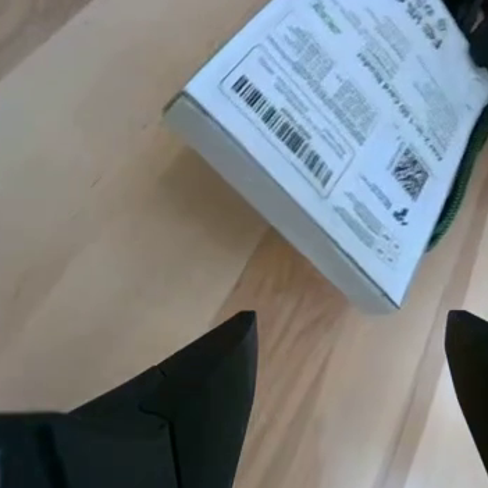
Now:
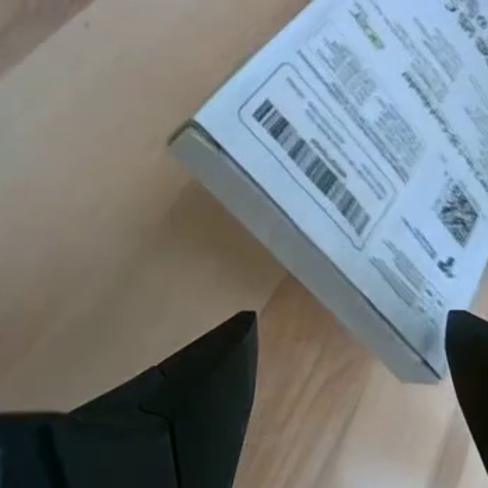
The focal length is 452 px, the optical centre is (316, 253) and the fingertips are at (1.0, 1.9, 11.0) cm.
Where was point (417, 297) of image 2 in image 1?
[376, 240]
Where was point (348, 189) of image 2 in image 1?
[313, 149]
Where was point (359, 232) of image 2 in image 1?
[324, 185]
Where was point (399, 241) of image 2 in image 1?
[358, 193]
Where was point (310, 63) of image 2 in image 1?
[278, 45]
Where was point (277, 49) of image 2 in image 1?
[249, 34]
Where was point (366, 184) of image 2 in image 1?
[328, 145]
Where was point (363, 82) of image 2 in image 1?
[323, 61]
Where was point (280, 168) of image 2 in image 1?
[256, 131]
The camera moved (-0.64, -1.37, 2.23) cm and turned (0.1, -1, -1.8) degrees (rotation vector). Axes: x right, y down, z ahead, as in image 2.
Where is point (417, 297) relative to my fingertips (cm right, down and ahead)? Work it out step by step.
Match in image 1: (376, 240)
Lens distortion: small
Corrected for the turn = (376, 240) rotated by (-0.1, 1, 1.8) degrees = (384, 243)
Shift in y = 243 - 297 = -54 px
Pixels from centre = 243 - 253 = -10 px
Depth = (focal length * move down - pixels from centre * move ahead) / shift = (452 * (-1.37) - (-10) * 2.23) / (-54) = (-619.24 - (-22.3)) / (-54) = -596.94 / (-54) = 11.1 cm
Right of the camera = (x - centre x) * depth / focal length = (417 - 316) * 11.1 / 452 = 2.5 cm
Down from the camera = (y - centre y) * depth / focal length = (297 - 253) * 11.1 / 452 = 1.1 cm
Offset = (right, down, depth) - fingertips = (2.5, 1.1, 11.1) - (1.0, 1.9, 11.0) = (1.5, -0.8, 0.1) cm
Between the fingers? yes
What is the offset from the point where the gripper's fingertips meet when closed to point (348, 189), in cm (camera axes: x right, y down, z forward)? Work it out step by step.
Match in image 1: (313, 149)
Lens distortion: small
Corrected for the turn = (313, 149) rotated by (-0.1, 1, 1.8) degrees = (324, 150)
Shift in y = 150 - 189 = -39 px
Pixels from centre = 150 - 253 = -103 px
Depth = (focal length * move down - pixels from centre * move ahead) / shift = (452 * (-1.37) - (-103) * 2.23) / (-39) = (-619.24 - (-229.69)) / (-39) = -389.55 / (-39) = 10.0 cm
Right of the camera = (x - centre x) * depth / focal length = (348 - 316) * 10.0 / 452 = 0.7 cm
Down from the camera = (y - centre y) * depth / focal length = (189 - 253) * 10.0 / 452 = -1.4 cm
Offset = (right, down, depth) - fingertips = (0.7, -1.4, 10.0) - (1.0, 1.9, 11.0) = (-0.3, -3.3, -1.0) cm
Between the fingers? no
